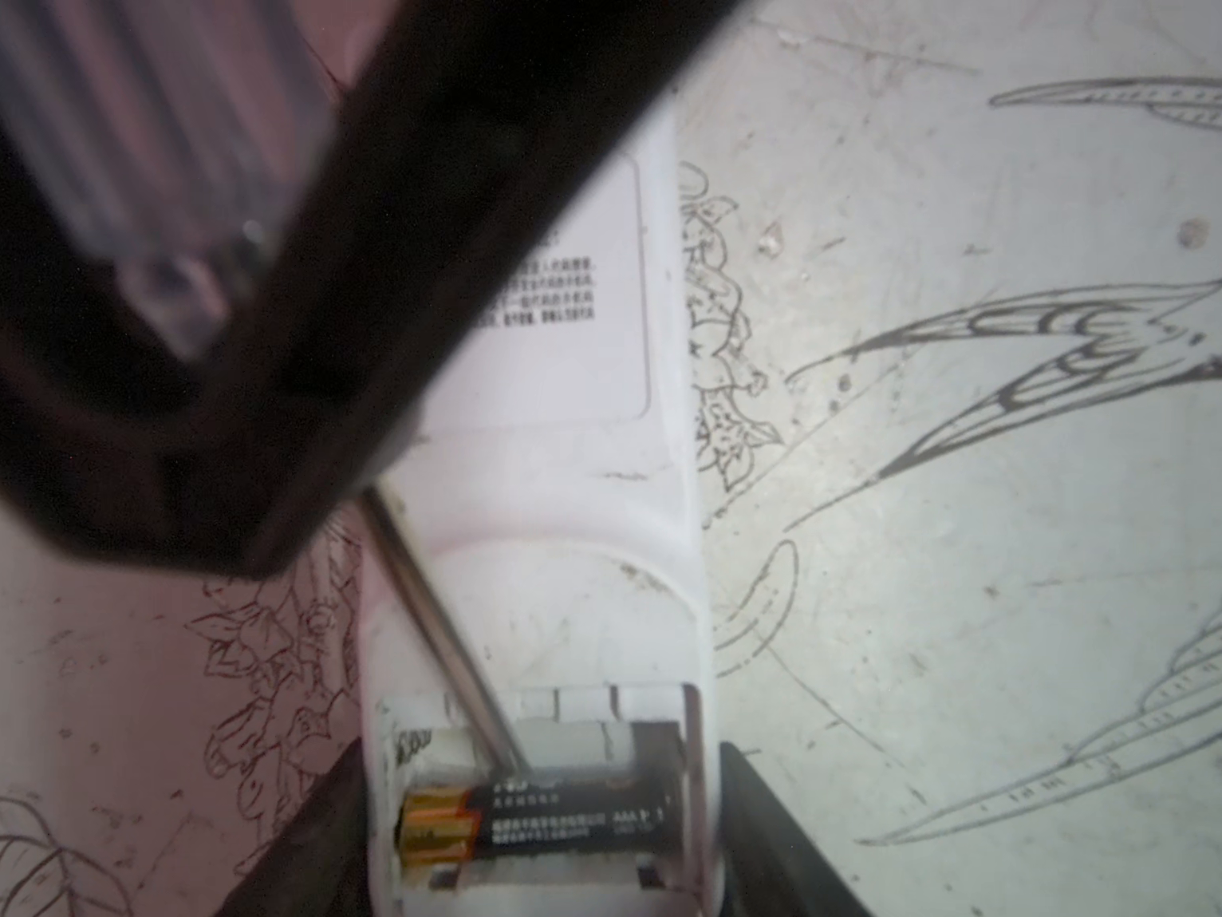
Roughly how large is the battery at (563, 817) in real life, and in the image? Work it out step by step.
True size ~ 4.3 cm
Edges: (398, 826), (676, 811)
Apparent size = sqrt((676 - 398)**2 + (826 - 811)**2) = 278 px
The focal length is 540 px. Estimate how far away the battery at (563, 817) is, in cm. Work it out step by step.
Distance from the camera = focal length * true size / apparent size = 540 * 4.3 / 278 = 8.4 cm
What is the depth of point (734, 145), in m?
0.103
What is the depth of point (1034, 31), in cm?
10.1
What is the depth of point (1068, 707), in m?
0.095
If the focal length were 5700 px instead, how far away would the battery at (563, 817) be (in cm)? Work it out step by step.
Distance from the camera = focal length * true size / apparent size = 5700 * 4.3 / 278 = 88.2 cm
